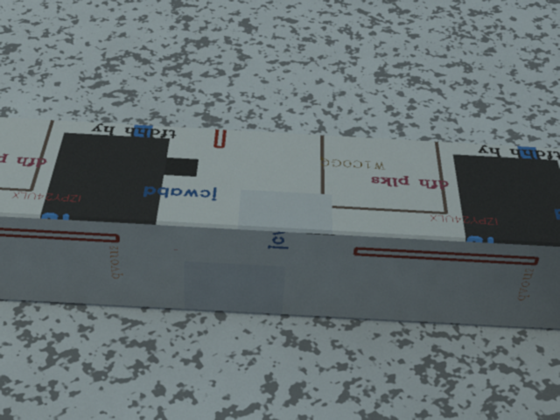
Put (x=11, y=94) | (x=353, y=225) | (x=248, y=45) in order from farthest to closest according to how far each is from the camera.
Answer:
(x=248, y=45) > (x=11, y=94) > (x=353, y=225)

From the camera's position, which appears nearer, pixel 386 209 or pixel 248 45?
pixel 386 209

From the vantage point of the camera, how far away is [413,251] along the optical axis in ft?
1.00

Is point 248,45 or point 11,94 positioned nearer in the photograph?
point 11,94

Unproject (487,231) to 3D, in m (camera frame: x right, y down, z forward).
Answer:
(0.058, 0.006, 0.304)

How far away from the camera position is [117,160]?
319 mm

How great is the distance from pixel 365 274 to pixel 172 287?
0.06m

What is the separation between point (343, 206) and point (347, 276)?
0.02 m

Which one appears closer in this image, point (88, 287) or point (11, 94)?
point (88, 287)

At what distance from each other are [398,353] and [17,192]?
0.12 metres

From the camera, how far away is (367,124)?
0.40m

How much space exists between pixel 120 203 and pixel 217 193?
28 millimetres

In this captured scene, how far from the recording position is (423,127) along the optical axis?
1.305 feet

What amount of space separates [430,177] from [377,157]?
17 millimetres

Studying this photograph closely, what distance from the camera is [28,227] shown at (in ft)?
0.99

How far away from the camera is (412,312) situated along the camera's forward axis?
321 millimetres

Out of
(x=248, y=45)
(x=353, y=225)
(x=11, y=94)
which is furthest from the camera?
(x=248, y=45)

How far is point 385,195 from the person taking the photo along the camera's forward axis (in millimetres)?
314

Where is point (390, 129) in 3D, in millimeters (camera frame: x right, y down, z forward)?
(40, -29, 396)

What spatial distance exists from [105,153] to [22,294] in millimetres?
48

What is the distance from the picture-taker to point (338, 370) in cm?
30.9

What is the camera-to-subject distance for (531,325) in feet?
1.06

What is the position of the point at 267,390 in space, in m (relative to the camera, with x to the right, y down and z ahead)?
(-0.004, 0.050, 0.302)
